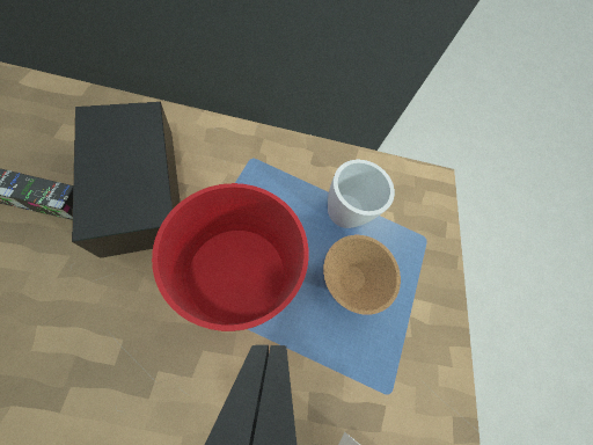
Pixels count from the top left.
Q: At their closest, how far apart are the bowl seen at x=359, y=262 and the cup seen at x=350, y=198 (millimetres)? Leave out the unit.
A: 14
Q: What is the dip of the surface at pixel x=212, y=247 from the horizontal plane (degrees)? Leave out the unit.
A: 1
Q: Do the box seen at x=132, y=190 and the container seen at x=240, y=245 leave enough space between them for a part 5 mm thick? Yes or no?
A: Yes
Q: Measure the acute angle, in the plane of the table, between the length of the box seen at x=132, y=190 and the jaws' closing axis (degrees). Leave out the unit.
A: 75
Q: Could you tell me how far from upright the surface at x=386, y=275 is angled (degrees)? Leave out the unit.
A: 38
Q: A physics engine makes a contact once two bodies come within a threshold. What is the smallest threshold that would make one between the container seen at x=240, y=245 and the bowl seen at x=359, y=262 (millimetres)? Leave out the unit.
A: 33
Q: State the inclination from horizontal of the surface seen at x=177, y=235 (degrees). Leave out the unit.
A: 87
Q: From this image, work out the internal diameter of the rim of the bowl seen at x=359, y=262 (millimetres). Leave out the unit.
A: 82
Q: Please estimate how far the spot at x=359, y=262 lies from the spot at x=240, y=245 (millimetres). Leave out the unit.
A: 148
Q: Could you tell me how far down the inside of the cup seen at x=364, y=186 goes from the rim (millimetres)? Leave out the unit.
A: 62
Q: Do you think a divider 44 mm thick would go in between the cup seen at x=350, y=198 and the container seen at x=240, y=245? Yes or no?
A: Yes
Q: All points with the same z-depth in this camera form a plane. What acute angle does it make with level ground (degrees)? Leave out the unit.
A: 25
